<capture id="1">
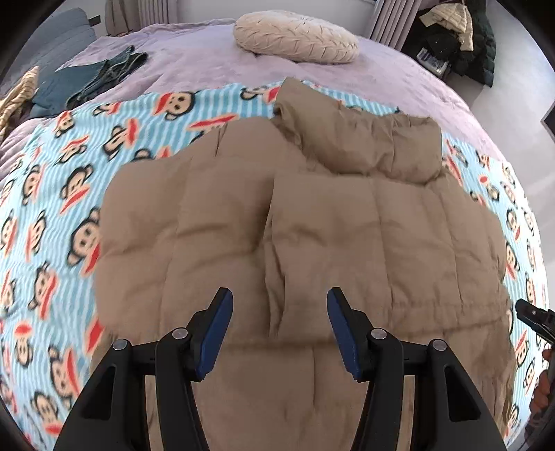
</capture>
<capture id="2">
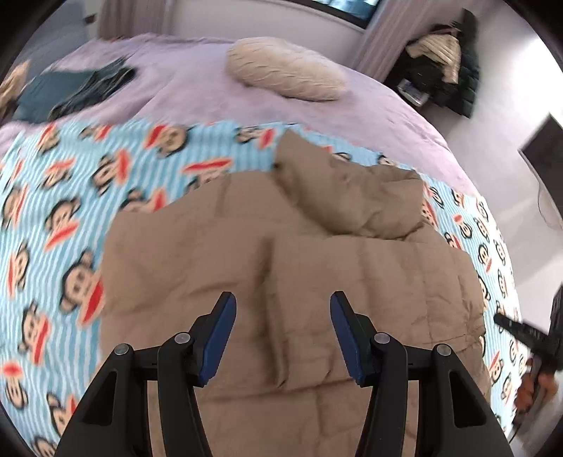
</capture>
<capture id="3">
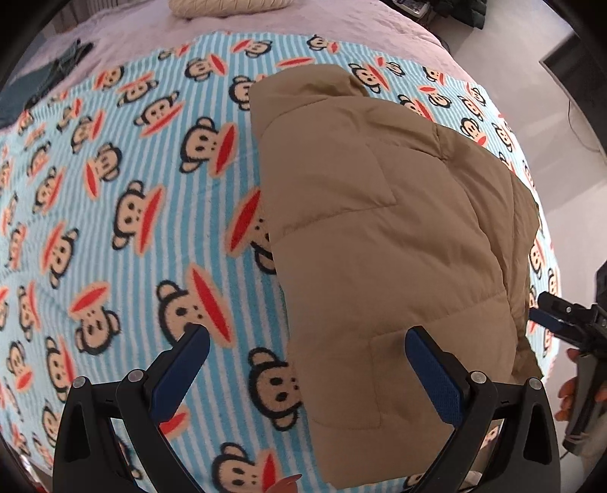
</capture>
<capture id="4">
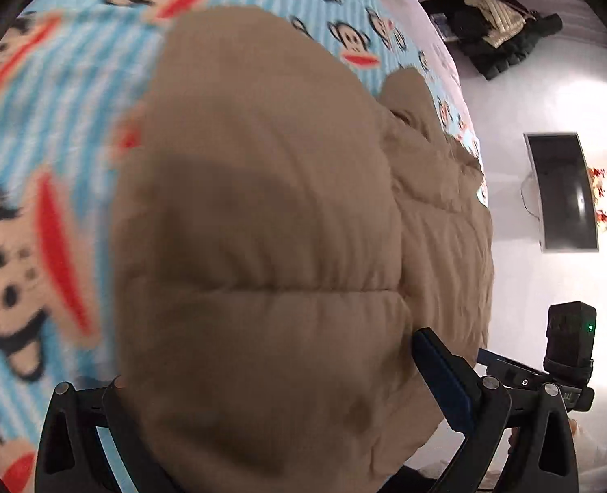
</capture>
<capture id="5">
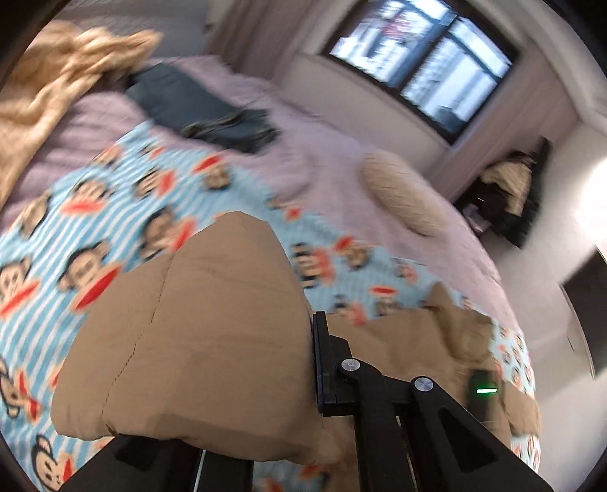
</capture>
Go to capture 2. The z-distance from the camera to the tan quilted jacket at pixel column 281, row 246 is 20.0 centimeters.
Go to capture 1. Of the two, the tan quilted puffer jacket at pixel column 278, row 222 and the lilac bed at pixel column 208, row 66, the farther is the lilac bed.
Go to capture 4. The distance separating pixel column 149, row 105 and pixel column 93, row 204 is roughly 4.3 centimeters.
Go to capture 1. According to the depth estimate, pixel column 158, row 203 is 16.2 centimeters from the camera.
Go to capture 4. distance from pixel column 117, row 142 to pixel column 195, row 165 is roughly 5.3 centimeters
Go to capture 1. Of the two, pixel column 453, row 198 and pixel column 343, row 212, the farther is pixel column 453, row 198.
